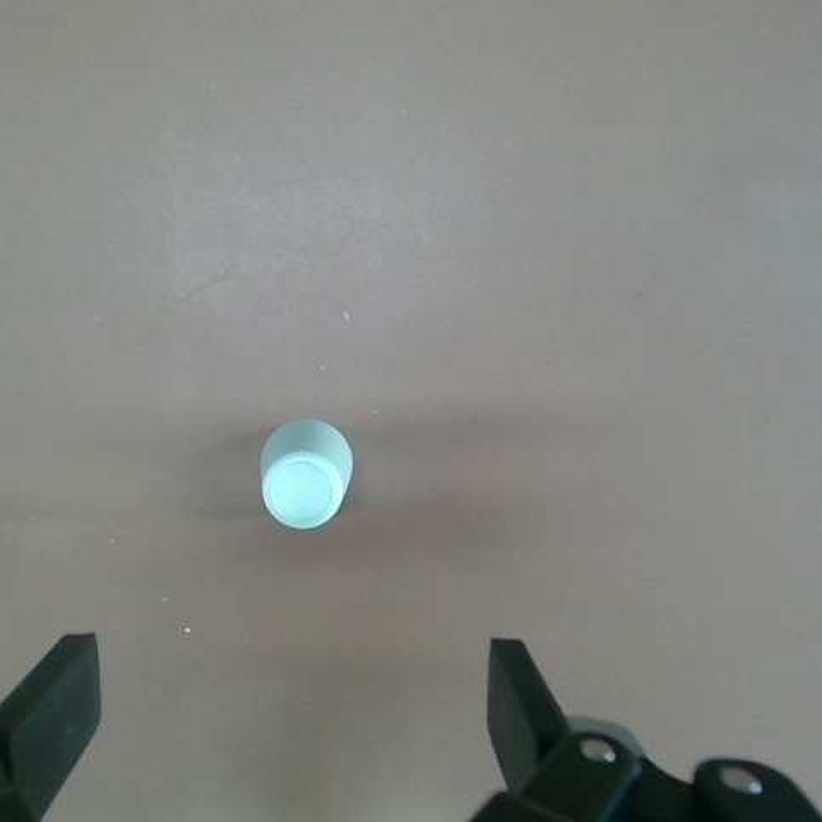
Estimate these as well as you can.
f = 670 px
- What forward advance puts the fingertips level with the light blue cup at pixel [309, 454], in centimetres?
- around 30 centimetres
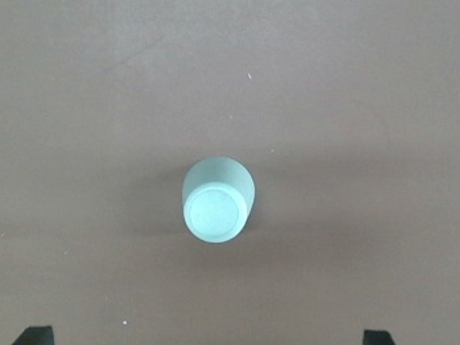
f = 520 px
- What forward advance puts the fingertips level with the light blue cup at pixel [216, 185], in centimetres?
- around 30 centimetres
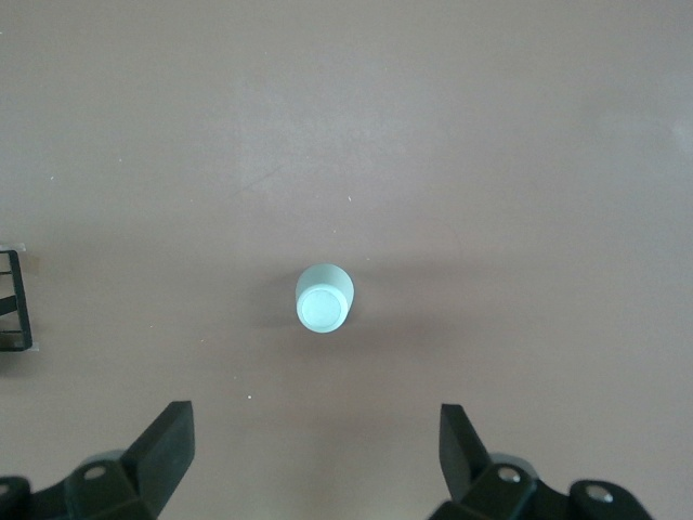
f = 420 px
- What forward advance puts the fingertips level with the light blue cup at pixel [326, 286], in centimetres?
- around 30 centimetres
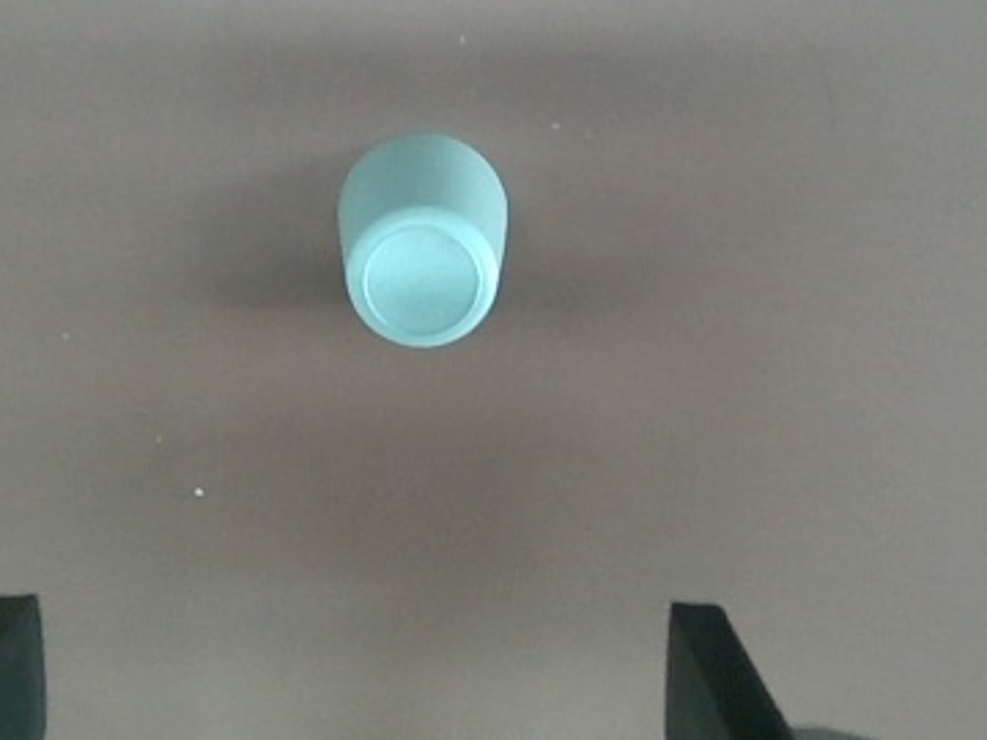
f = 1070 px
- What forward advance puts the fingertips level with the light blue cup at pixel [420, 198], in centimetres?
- around 24 centimetres
